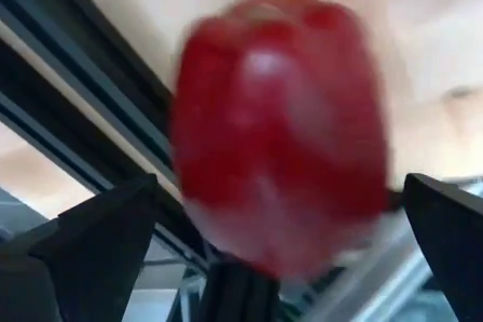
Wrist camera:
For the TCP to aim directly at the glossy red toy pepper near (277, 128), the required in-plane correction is 0 centimeters to the left and 3 centimeters up.
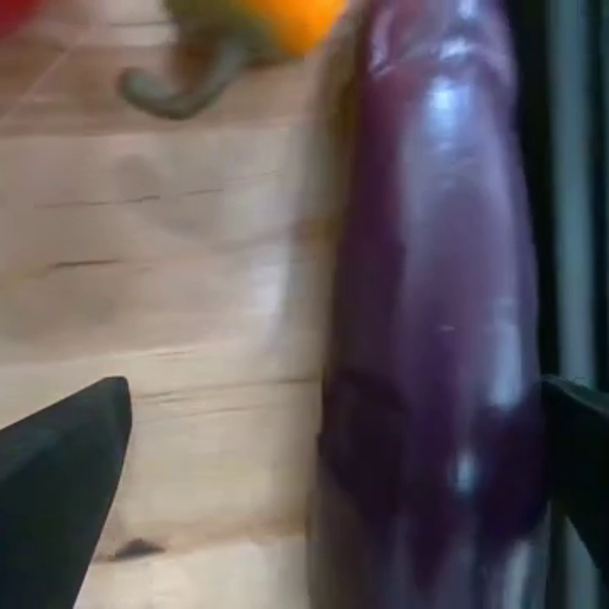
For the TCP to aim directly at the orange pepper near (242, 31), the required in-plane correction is 2 centimeters to the left and 7 centimeters up.
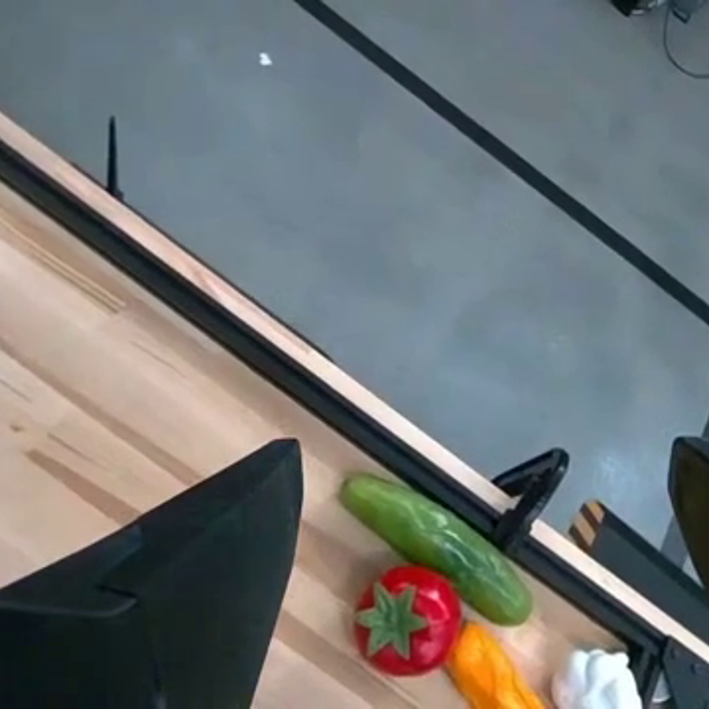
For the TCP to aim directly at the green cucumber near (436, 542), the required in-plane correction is 1 centimeter to the left and 22 centimeters down.
